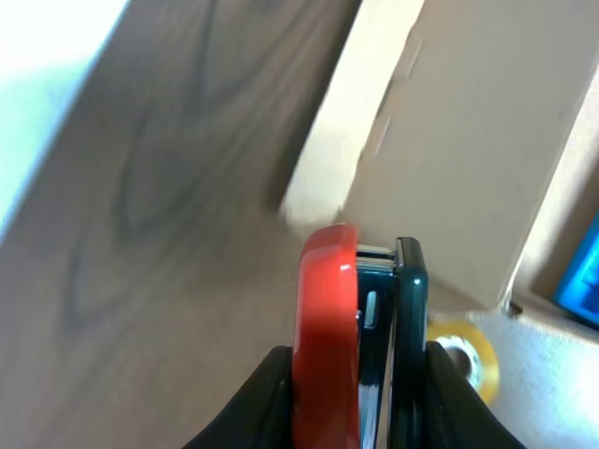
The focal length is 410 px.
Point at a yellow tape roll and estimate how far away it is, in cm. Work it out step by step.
Pixel: (461, 337)
Opposite edges: (442, 322), (498, 384)
Apparent span = sqrt((498 - 442)^2 + (384 - 322)^2) = 84 px
Physical span: about 5.1 cm
Distance from the camera = focal length * physical span / apparent span = 410 * 5.1 / 84 = 24.9 cm
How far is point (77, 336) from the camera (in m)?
0.317
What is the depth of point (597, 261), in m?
0.236
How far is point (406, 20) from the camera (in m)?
0.268
